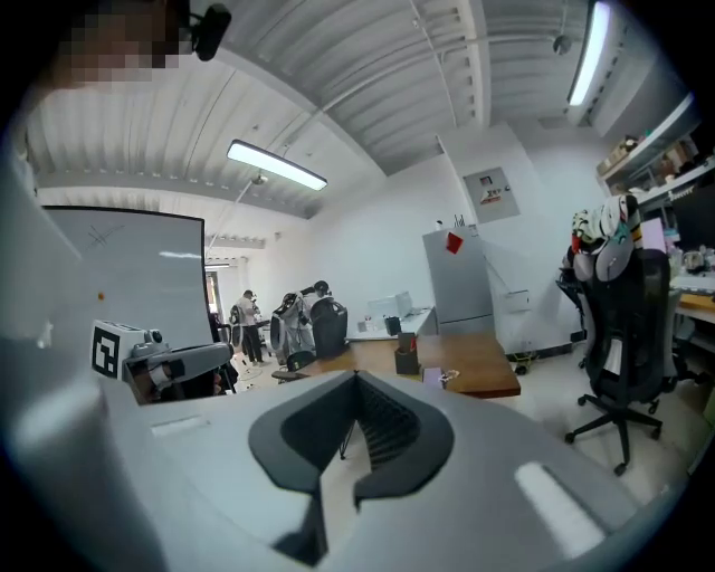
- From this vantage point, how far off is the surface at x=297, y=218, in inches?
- 114.8 in
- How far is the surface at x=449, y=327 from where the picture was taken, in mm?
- 1444 mm
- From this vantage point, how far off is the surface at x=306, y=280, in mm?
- 3176 mm
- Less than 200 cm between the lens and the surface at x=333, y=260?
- no
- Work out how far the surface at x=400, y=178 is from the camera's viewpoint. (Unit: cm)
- 216.1 cm
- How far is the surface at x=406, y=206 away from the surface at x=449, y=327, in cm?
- 166.6 cm
